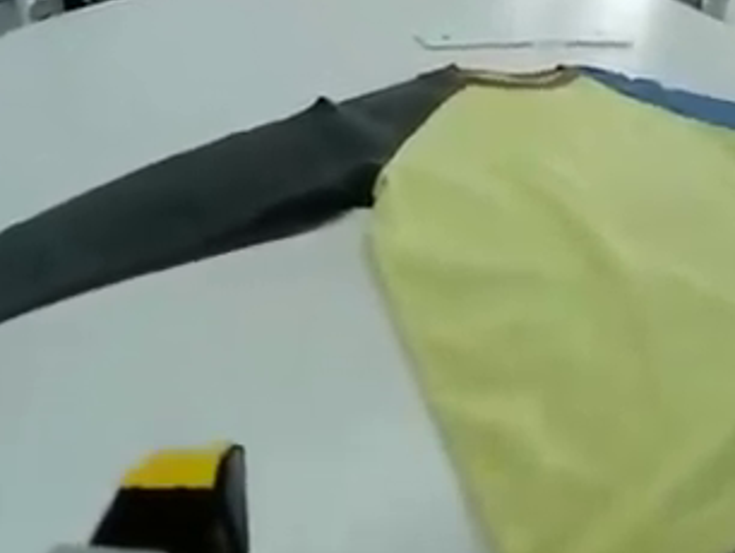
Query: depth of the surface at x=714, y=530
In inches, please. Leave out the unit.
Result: 5.6
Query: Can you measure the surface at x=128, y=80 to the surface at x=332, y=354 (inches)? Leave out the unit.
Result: 17.1
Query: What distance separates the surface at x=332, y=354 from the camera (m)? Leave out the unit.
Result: 0.227
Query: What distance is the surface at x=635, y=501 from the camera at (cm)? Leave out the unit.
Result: 15.7
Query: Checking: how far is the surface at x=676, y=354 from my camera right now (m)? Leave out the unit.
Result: 0.203
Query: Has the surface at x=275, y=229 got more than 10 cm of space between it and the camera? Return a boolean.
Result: true
